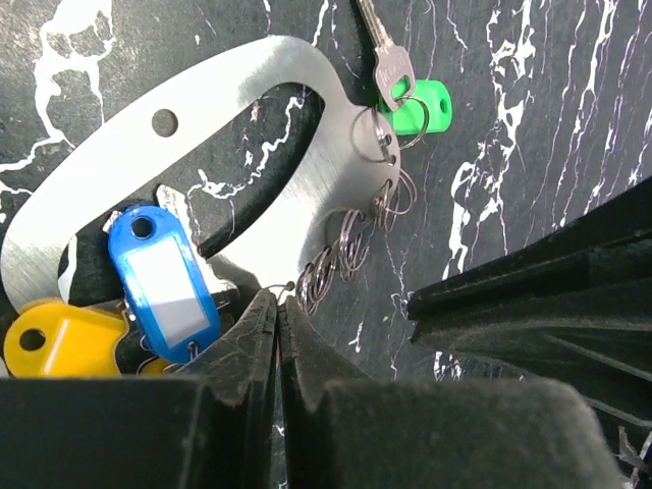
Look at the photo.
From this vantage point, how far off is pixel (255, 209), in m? 0.152
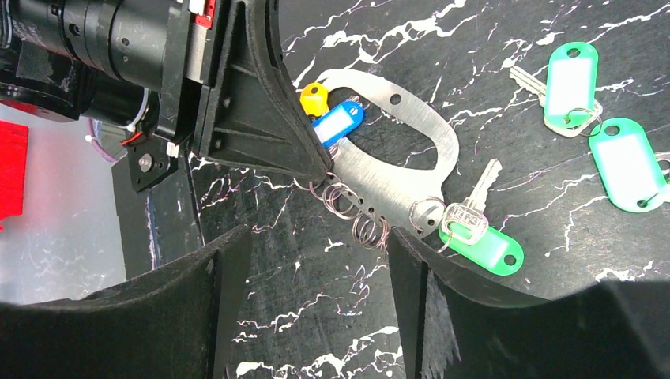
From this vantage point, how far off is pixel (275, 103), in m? 0.198
